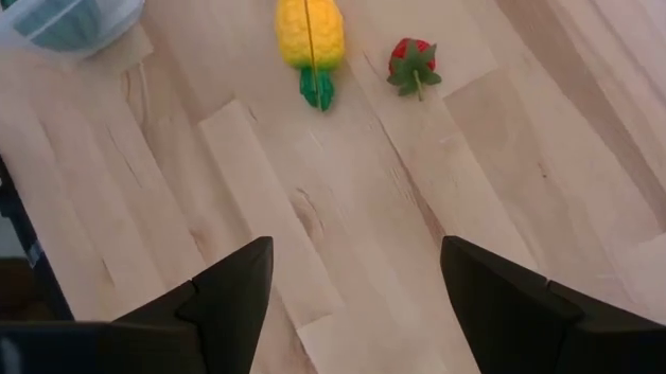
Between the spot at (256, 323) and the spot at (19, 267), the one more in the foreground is the spot at (256, 323).
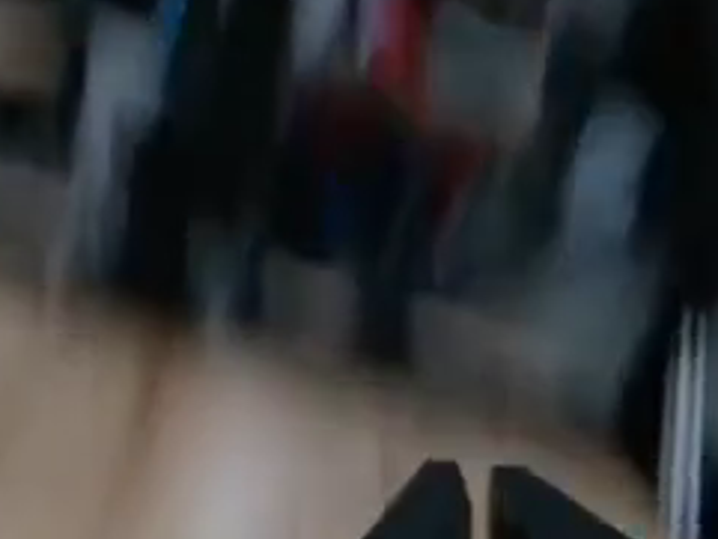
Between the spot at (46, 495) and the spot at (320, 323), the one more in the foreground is the spot at (46, 495).
